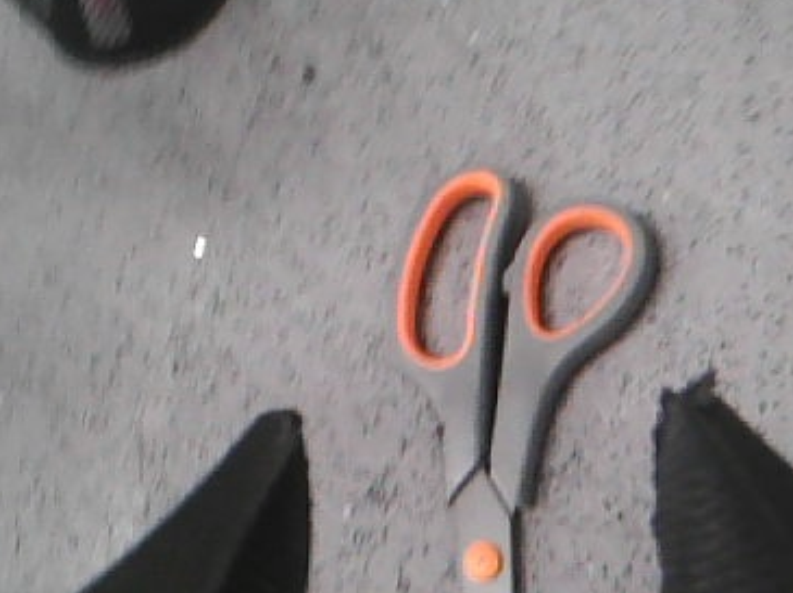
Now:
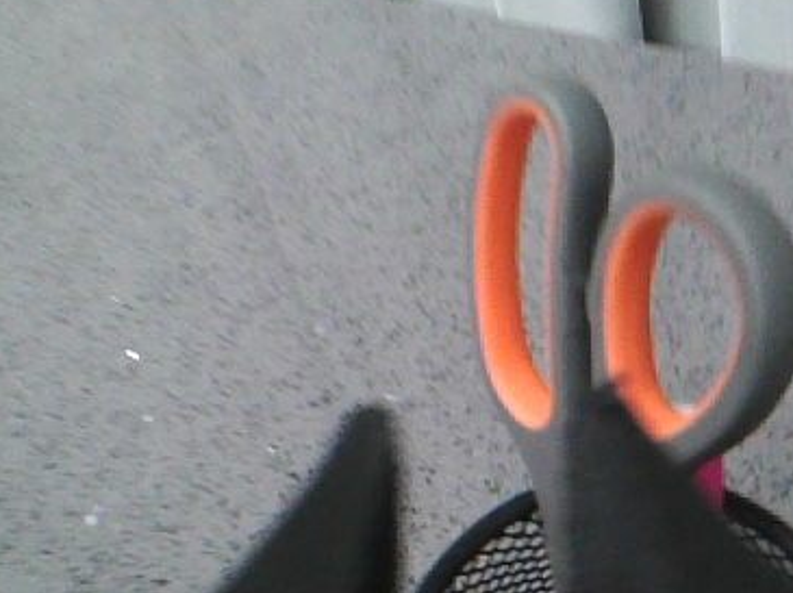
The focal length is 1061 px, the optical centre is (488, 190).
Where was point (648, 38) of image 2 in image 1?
out of view
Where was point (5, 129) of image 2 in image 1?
out of view
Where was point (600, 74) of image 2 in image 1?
out of view
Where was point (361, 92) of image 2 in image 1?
out of view
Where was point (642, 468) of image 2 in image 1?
on the gripper
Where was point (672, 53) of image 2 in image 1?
out of view
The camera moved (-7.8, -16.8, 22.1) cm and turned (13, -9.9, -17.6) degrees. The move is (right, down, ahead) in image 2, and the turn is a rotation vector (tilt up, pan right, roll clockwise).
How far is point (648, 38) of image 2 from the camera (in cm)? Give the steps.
In image 1: out of view, so can't triangulate
Estimated depth ≈ 51.5 cm
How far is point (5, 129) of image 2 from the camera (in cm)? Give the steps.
In image 1: out of view, so can't triangulate
Estimated depth ≈ 53.6 cm
